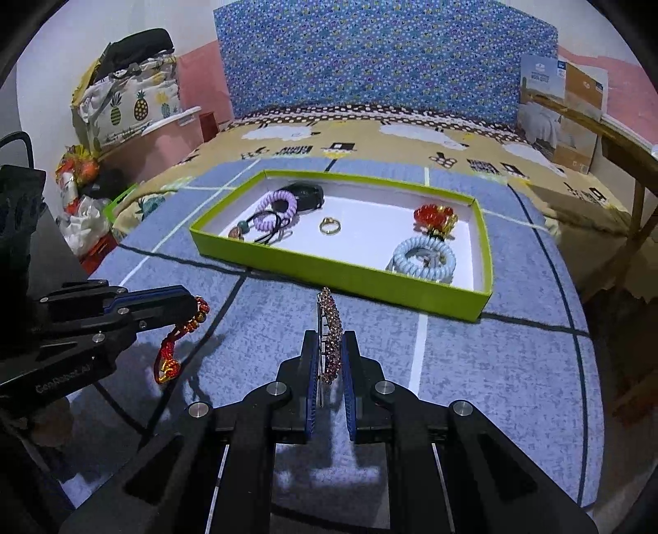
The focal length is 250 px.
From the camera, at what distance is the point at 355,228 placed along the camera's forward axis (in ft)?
0.847

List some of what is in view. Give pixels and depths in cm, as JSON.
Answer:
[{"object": "rhinestone hair clip", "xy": [330, 329], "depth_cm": 12.3}, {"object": "green tray", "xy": [337, 273], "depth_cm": 18.6}]

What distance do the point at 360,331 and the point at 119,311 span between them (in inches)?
6.07

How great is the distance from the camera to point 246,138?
860 mm

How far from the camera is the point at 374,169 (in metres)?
0.366

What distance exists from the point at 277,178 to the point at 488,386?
33.2 cm

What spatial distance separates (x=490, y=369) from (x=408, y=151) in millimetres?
667

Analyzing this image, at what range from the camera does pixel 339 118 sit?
0.982 meters

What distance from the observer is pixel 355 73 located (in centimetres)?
99.7

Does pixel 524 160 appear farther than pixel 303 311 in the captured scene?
Yes

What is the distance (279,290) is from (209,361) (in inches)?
3.16

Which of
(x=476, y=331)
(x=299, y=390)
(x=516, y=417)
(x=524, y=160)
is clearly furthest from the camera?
(x=524, y=160)

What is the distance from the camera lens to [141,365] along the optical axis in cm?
15.5

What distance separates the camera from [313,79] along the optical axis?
3.457 feet

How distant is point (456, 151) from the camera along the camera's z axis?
0.652 meters

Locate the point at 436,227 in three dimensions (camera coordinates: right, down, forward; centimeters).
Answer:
(11.0, -4.9, 23.6)

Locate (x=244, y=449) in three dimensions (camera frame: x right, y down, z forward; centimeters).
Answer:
(-2.1, 4.5, 5.2)

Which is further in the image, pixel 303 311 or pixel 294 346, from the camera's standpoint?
pixel 303 311
